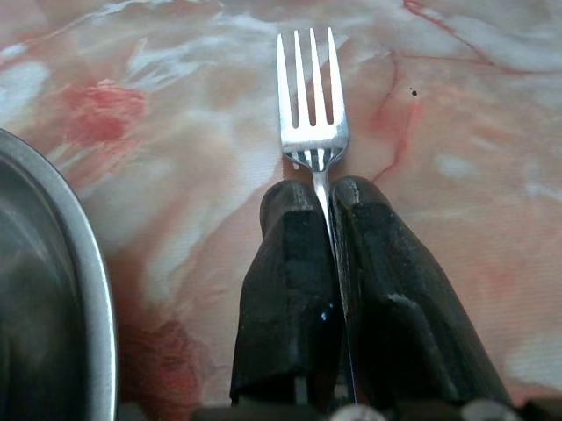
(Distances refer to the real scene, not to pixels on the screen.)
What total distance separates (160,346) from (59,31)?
0.206 meters

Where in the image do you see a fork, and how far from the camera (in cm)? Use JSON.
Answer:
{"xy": [314, 136], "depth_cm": 13.3}

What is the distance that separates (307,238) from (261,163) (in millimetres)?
63

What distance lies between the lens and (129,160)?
0.139 m

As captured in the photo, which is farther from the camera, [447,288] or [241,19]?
[241,19]

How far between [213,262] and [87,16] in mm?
198

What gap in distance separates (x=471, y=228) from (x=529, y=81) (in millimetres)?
88

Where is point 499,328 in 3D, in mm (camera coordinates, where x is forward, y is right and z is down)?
(94, 58, 32)

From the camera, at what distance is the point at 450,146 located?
0.436 feet

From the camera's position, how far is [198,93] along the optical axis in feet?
0.529

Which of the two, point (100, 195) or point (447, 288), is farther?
point (100, 195)

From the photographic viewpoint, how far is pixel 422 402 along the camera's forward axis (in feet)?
0.190

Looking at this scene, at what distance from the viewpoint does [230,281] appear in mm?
106

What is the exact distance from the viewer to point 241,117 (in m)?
0.149

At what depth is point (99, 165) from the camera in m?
0.138

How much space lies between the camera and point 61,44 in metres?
0.199

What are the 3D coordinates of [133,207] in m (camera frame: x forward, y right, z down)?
(0.124, -0.051, 0.000)

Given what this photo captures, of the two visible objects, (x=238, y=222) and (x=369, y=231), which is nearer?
(x=369, y=231)
